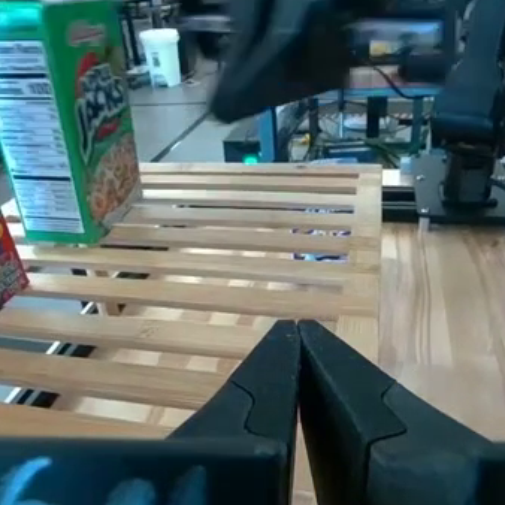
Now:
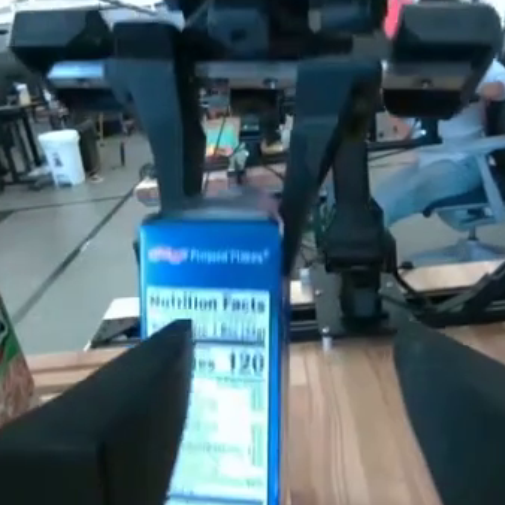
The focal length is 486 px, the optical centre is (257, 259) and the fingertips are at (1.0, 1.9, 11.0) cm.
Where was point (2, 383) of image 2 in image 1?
[114, 152]
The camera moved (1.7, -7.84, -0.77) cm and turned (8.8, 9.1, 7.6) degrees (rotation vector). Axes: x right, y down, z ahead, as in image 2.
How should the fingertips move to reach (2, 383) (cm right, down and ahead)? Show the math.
Match in image 1: (114, 152)
Lens distortion: small
Without the rotation = (114, 152) rotated by (-8.8, -9.1, -7.6) degrees = (20, 250)
Parallax in y = 250 − 383 = -133 px
Pixels from centre = 250 − 259 = -9 px
Depth = (focal length × move down − pixels from centre × move ahead) / parallax = (486 × (-7.84) − (-9) × (-0.77)) / (-133) = (-3810.24 − 6.93) / (-133) = -3817.17 / (-133) = 28.7 cm
Right of the camera ≈ -15.2 cm
Down from the camera ≈ 7.4 cm
From the fingertips = (right, down, depth) − fingertips = (-15.2, 7.4, 28.7) − (1.0, 1.9, 11.0) = (-16.2, 5.5, 17.7) cm
Would closing now pinch that exact spot? no
